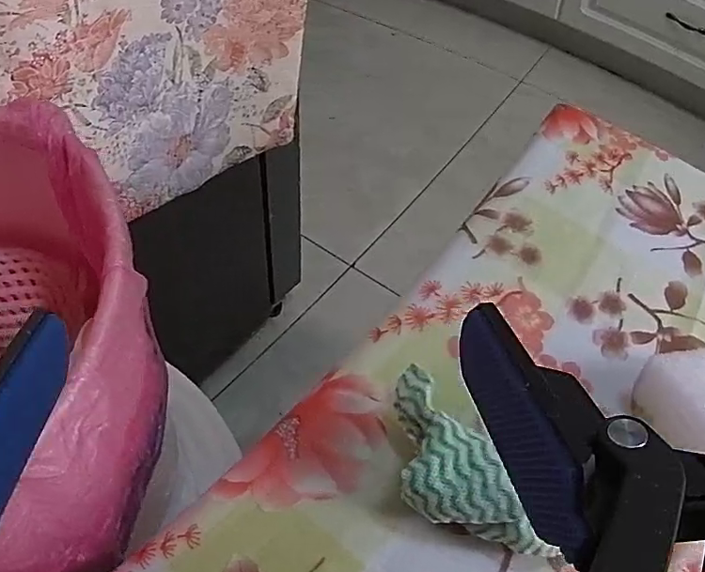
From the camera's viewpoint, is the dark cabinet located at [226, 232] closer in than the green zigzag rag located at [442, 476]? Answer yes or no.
No.
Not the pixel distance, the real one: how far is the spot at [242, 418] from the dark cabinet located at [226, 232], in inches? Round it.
Approx. 13 in.
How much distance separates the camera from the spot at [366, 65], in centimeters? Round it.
Approx. 146 cm.
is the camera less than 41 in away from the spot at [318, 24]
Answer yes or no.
No.
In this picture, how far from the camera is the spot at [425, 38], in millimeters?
Approx. 1550 mm.
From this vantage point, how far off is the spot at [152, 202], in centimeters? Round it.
Approx. 52 cm.
